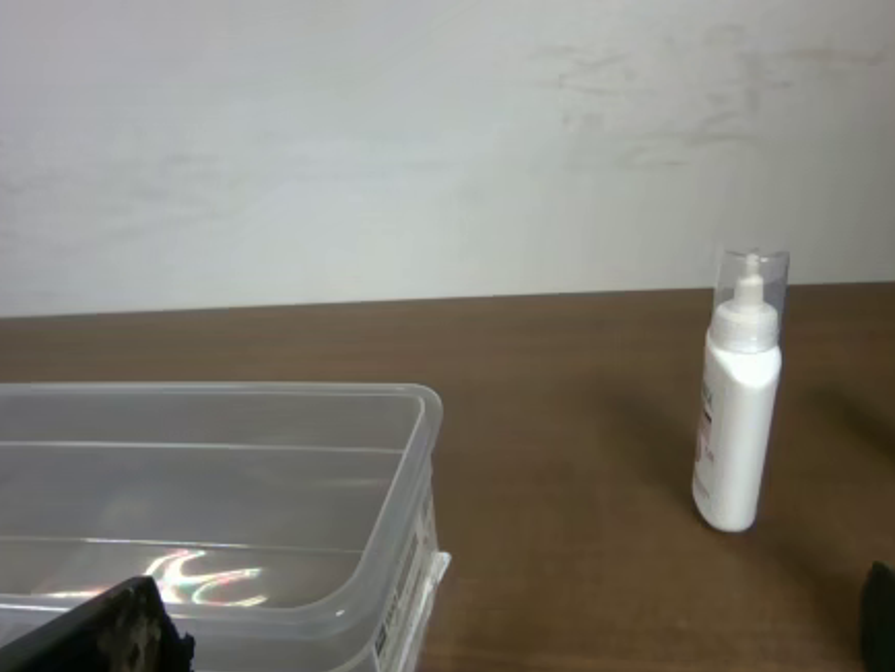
When the container at (23, 493) is dragged toward the photo's centre, which side of it leads, right or left?

Right

From the middle of the image, which direction, right or left, should a sideways sweep go so that it reaches the border having never met the white bottle at (743, 353)?

Left

